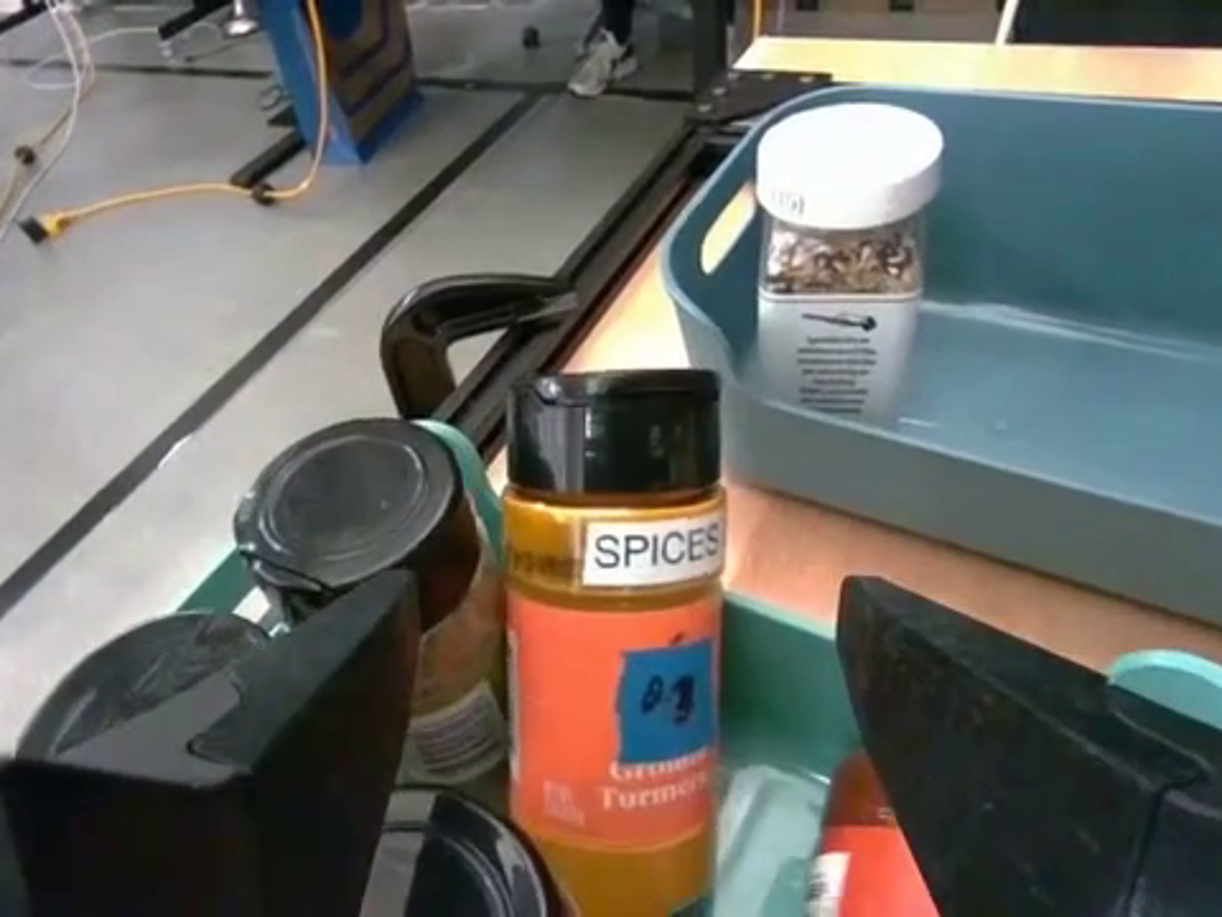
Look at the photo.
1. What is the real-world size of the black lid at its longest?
around 0.042 meters
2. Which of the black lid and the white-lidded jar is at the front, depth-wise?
I'd say the black lid.
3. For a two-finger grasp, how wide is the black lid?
That'd be about 0.023 meters.
